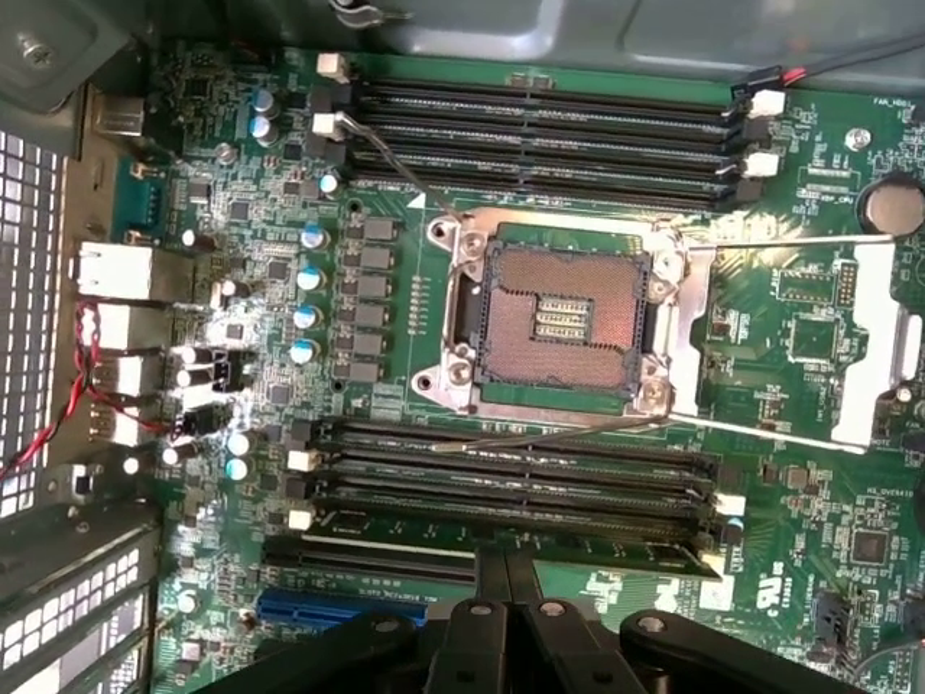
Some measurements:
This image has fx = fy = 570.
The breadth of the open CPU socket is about 0.086 m.
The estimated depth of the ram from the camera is 0.207 m.
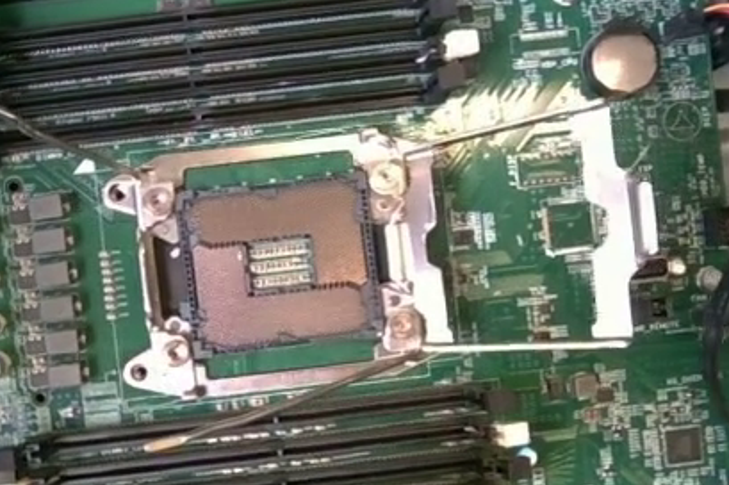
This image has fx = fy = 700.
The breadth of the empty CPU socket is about 0.056 m.
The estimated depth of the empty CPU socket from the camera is 0.218 m.
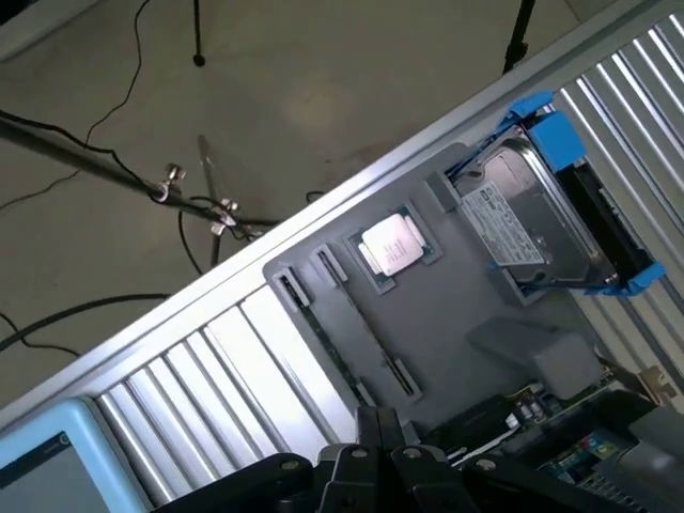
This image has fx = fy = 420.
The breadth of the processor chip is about 0.050 m.
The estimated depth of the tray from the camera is 0.358 m.
